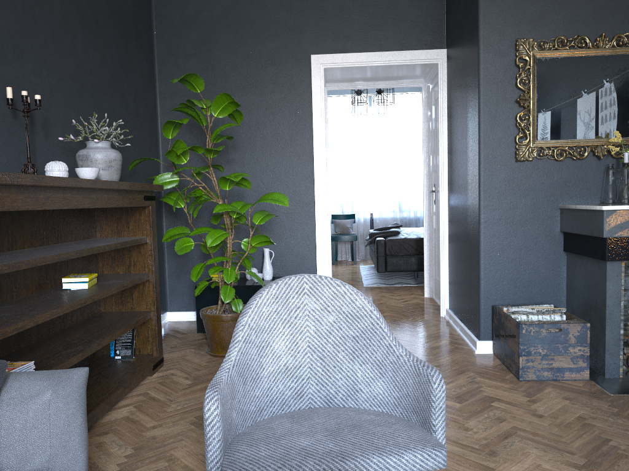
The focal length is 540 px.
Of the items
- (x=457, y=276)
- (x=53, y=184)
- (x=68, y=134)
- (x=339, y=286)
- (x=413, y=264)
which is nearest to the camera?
(x=339, y=286)

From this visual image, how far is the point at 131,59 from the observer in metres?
4.22

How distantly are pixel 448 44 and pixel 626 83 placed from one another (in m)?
1.49

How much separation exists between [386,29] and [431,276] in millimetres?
2470

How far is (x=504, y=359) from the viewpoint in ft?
10.9

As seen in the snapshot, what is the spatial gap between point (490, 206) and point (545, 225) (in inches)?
14.8

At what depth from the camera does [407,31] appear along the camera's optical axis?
4.59m

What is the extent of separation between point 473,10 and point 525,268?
5.72 ft

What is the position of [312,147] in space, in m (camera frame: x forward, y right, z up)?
(4.72, -0.01, 0.84)

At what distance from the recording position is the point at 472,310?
384 centimetres

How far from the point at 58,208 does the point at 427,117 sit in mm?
4084

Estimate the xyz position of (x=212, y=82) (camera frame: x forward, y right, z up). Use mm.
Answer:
(4721, -886, 1404)

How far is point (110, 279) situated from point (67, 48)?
55.1 inches

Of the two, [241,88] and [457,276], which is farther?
[241,88]

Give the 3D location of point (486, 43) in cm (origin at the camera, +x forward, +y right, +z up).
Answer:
(347, 110, 128)

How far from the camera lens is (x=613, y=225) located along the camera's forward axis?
2.94 m

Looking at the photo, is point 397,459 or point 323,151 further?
point 323,151

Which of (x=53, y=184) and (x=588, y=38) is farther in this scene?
(x=588, y=38)

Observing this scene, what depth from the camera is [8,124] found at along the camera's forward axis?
2651 mm

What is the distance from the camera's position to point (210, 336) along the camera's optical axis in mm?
3695

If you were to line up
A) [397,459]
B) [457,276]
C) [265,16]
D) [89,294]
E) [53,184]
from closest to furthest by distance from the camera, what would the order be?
[397,459] → [53,184] → [89,294] → [457,276] → [265,16]

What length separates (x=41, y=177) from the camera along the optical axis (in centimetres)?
208

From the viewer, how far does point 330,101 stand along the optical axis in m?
9.16
